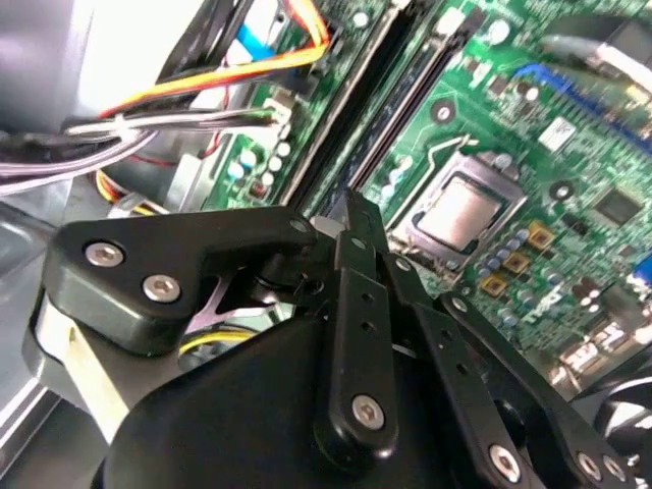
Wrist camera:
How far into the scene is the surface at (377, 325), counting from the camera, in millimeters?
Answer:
About 87 millimeters.
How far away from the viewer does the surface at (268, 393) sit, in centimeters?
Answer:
About 6.8 centimeters.
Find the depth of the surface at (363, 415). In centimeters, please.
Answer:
About 6.4 centimeters.
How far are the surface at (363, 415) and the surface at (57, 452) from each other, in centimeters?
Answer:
About 21.2 centimeters.
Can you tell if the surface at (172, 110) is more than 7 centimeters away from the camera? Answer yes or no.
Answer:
Yes.
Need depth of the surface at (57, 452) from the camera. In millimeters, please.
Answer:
About 201 millimeters.
